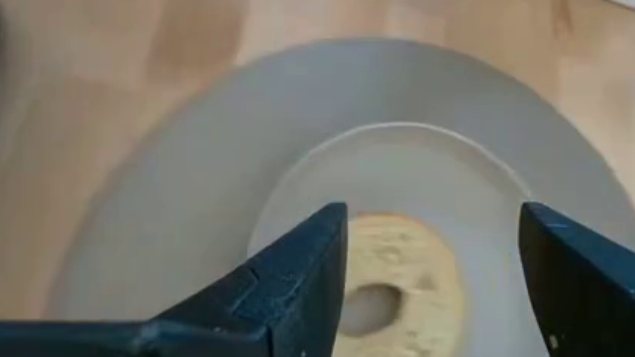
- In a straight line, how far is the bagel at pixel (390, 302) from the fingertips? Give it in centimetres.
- 18.0 centimetres
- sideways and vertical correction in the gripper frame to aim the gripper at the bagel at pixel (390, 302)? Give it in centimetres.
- left: 0.8 centimetres, then down: 12.5 centimetres
